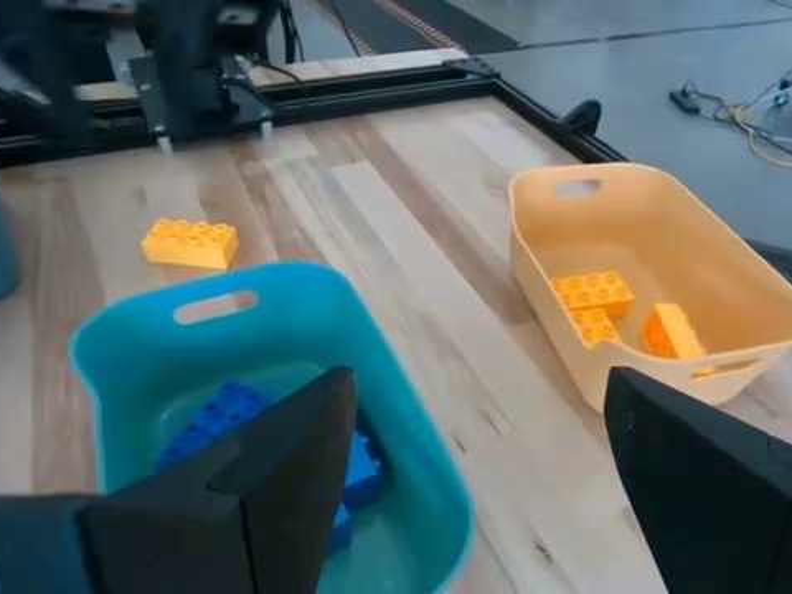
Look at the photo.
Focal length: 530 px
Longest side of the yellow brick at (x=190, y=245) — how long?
Around 2.7 inches.
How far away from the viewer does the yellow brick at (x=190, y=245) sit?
Around 16.3 inches.
